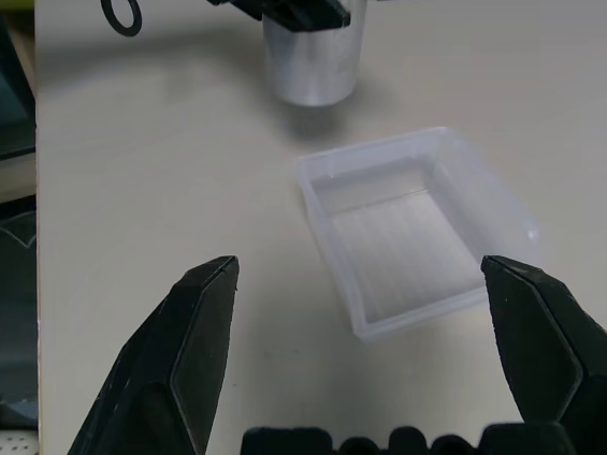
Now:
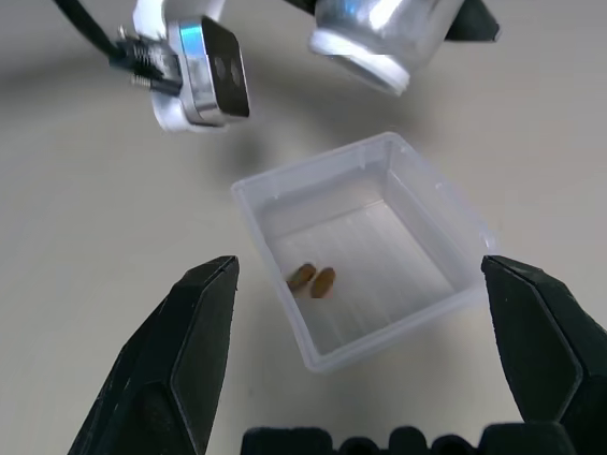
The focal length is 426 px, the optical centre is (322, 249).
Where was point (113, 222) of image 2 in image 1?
[172, 186]
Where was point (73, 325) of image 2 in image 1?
[136, 275]
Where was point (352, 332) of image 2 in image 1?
[392, 307]
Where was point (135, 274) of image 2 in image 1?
[193, 235]
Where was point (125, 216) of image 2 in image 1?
[183, 181]
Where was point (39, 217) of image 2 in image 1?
[104, 174]
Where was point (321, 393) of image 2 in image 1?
[360, 358]
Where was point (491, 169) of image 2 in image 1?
[531, 171]
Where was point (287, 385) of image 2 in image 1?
[329, 348]
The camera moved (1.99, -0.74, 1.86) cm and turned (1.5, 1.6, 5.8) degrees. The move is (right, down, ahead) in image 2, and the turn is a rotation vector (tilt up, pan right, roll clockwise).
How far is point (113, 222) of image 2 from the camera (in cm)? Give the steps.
Match in image 1: (172, 186)
Lens distortion: small
Corrected for the turn = (172, 186) rotated by (-1.5, -1.6, -5.8) degrees = (154, 213)
Disparity in x = 154 - 113 = 41 px
Pixels from centre = 154 - 322 = -168 px
Depth = (focal length * move right - pixels from centre * move ahead) / disparity = (426 * 1.99 - (-168) * 1.86) / 41 = (847.74 - (-312.48)) / 41 = 1160.22 / 41 = 28.3 cm
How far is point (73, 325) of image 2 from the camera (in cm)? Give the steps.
Match in image 1: (136, 275)
Lens distortion: small
Corrected for the turn = (136, 275) rotated by (-1.5, -1.6, -5.8) degrees = (125, 306)
Disparity in x = 125 - 73 = 52 px
Pixels from centre = 125 - 322 = -197 px
Depth = (focal length * move right - pixels from centre * move ahead) / disparity = (426 * 1.99 - (-197) * 1.86) / 52 = (847.74 - (-366.42)) / 52 = 1214.16 / 52 = 23.3 cm
